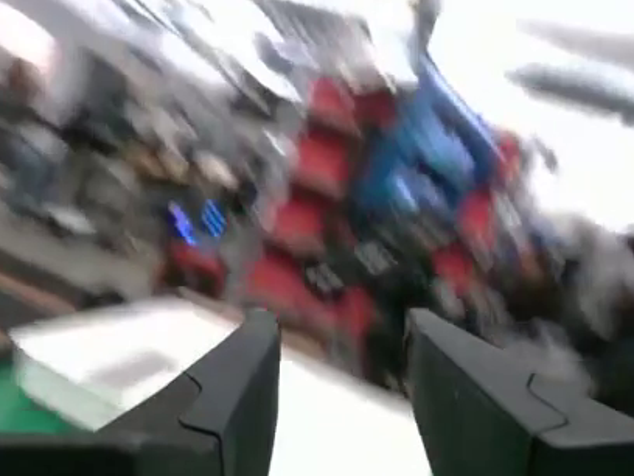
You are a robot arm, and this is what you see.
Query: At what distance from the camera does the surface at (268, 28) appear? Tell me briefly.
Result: Close to 4.00 meters.
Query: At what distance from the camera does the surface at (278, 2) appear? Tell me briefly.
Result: Close to 3.97 meters.
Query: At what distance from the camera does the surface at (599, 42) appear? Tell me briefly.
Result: Close to 3.19 meters.
